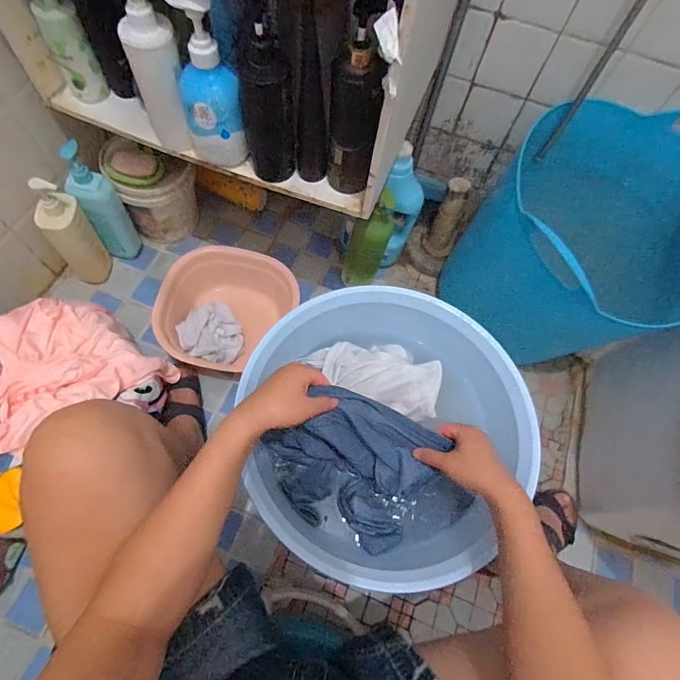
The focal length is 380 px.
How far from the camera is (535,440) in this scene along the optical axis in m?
0.502

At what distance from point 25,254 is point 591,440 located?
49.39 inches

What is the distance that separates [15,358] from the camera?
60.4cm

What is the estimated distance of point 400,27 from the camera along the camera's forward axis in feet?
1.241

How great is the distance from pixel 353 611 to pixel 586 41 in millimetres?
1080

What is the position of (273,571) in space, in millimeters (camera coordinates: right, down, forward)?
(-123, 433, 668)

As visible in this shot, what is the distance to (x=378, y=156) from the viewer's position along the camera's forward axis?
50.7 centimetres

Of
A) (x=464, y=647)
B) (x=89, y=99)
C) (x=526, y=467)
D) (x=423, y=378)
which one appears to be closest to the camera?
(x=464, y=647)

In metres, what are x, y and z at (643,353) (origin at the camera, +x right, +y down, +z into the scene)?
(0.574, 0.030, 0.746)

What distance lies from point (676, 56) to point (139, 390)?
41.27 inches

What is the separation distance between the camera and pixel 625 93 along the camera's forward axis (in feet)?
2.439

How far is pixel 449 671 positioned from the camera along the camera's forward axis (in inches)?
14.73

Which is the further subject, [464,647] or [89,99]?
[89,99]

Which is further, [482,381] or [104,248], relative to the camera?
[104,248]

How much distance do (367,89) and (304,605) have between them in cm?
80.1

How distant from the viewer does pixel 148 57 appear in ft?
1.724

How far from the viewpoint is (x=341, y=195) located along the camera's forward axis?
60.3 cm

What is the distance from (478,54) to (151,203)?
0.718 m

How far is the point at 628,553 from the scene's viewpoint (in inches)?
29.47

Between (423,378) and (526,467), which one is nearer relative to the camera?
(526,467)

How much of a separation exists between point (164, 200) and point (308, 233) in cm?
35.6

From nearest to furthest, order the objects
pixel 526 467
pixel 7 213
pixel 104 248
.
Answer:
pixel 526 467 < pixel 7 213 < pixel 104 248

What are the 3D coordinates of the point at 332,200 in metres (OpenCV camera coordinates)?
(-0.014, -0.211, 0.606)
